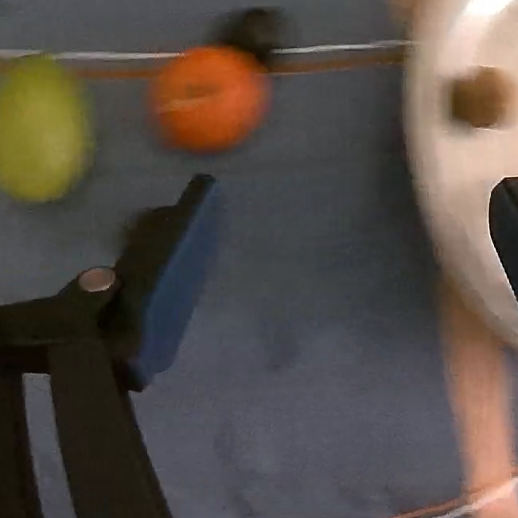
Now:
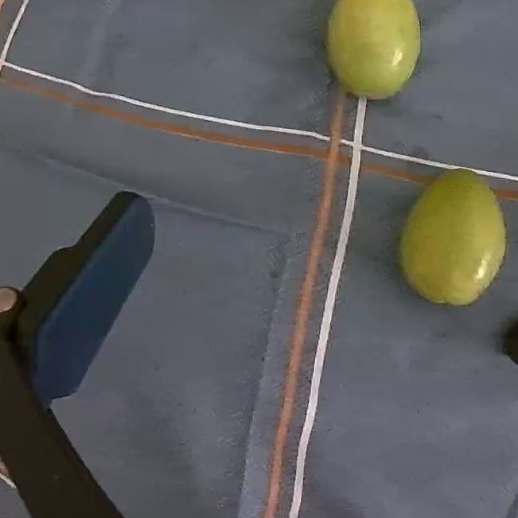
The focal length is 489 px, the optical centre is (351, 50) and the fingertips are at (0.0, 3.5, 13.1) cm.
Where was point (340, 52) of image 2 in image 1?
out of view
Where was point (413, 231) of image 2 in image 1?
out of view
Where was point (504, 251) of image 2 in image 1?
[92, 137]
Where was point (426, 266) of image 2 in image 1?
[10, 164]
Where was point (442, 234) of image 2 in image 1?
[1, 123]
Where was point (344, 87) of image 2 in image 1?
out of view
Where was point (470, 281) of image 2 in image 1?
[40, 171]
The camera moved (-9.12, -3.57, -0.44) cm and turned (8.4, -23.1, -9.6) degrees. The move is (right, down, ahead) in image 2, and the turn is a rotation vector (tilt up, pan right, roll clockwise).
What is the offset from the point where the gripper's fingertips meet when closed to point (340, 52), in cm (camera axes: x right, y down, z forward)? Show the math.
In image 1: out of view, so can't triangulate
Estimated depth ≈ 20.0 cm
Right of the camera = (x - centre x) * depth / focal length = (340 - 351) * 20.0 / 489 = -0.4 cm
Down from the camera = (y - centre y) * depth / focal length = (52 - 50) * 20.0 / 489 = 0.1 cm
From the fingertips = (right, down, depth) - fingertips = (-0.4, 0.1, 20.0) - (0.0, 3.5, 13.1) = (-0.4, -3.4, 6.9) cm
If I closed now, would that point be between the fingertips? no
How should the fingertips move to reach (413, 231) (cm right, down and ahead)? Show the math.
In image 1: out of view, so can't triangulate
Estimated depth ≈ 16.9 cm
Right of the camera ≈ 2.3 cm
Down from the camera ≈ 6.6 cm
From the fingertips = (right, down, depth) - fingertips = (2.3, 6.6, 16.9) - (0.0, 3.5, 13.1) = (2.3, 3.1, 3.8) cm
If I closed now, would that point be between the fingertips? no
